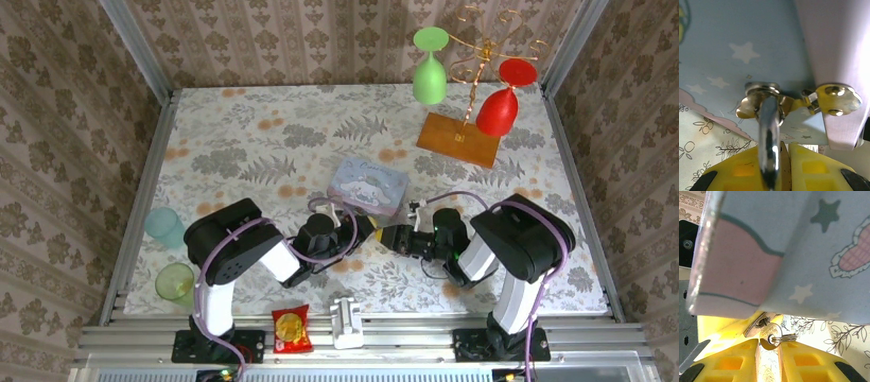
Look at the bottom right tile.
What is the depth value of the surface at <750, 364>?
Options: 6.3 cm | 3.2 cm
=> 6.3 cm
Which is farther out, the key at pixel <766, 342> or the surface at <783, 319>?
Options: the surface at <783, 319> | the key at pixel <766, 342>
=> the surface at <783, 319>
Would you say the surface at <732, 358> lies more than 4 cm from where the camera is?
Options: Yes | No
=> Yes
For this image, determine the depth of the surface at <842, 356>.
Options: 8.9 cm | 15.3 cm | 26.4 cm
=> 8.9 cm
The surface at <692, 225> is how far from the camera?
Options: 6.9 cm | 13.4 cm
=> 13.4 cm
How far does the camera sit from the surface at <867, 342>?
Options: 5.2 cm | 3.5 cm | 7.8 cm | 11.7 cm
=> 7.8 cm
